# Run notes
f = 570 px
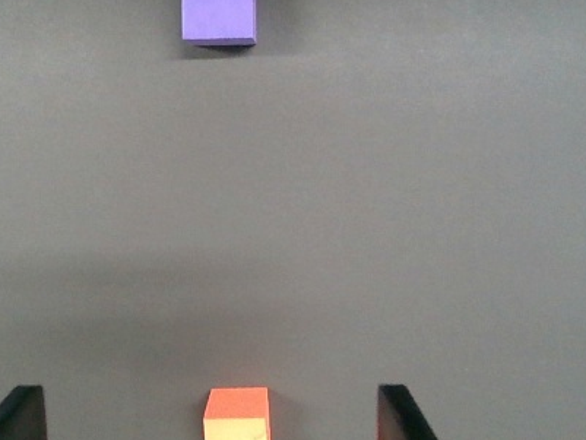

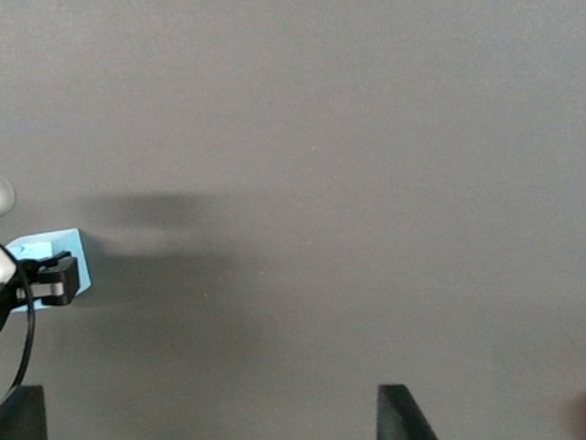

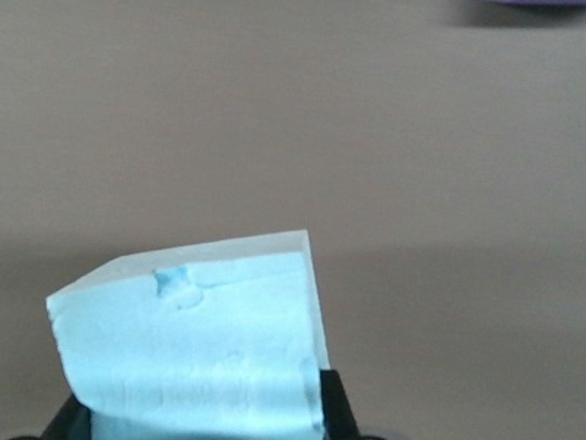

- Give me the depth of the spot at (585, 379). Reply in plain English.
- The spot at (585, 379) lies at roughly 34.6 centimetres from the camera.
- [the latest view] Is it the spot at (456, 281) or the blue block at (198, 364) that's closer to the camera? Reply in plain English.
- From the camera's viewpoint, the closer of the spot at (456, 281) and the blue block at (198, 364) is the blue block at (198, 364).
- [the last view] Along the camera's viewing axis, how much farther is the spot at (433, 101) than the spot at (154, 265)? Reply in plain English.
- Relative to the spot at (154, 265), the spot at (433, 101) is further back by 17.9 centimetres.
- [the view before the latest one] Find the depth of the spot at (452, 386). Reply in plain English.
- The camera is separated from the spot at (452, 386) by 54.1 centimetres.
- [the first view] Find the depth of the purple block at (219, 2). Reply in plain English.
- The estimated depth of the purple block at (219, 2) from the camera is 47.4 centimetres.
